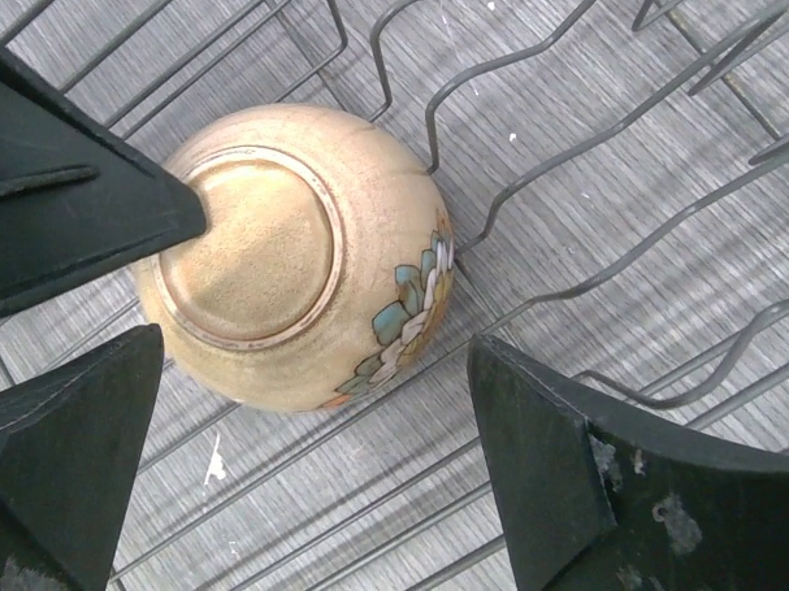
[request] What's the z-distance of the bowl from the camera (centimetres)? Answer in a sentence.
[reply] It's roughly 15.5 centimetres from the lens.
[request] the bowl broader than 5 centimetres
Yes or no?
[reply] Yes.
